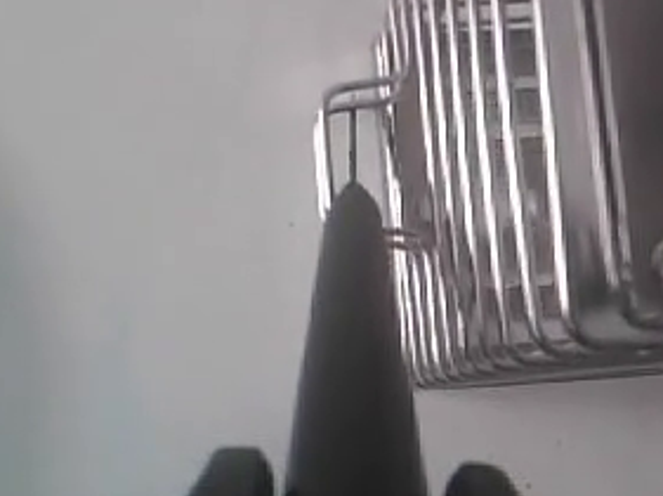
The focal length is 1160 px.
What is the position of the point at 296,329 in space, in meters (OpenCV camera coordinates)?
(-0.010, 0.023, 0.323)

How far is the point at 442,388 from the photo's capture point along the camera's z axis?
0.320m

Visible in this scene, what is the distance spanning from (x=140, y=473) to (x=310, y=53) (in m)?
0.128

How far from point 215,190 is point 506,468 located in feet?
0.367

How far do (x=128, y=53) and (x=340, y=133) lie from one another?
6.4cm

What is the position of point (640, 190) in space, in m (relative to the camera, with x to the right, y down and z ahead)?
(0.034, -0.006, 0.127)

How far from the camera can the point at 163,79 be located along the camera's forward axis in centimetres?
33.3

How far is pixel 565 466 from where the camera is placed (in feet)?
1.052

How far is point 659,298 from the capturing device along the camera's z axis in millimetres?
127

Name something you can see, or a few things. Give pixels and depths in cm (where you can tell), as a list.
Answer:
- knife [352,376]
- holder [657,138]: 12.8 cm

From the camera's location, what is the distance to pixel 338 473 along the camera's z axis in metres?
0.110

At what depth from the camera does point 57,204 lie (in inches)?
12.71

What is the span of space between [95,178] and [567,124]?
213mm

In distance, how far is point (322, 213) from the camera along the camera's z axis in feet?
1.077

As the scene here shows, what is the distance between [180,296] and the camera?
0.321 metres
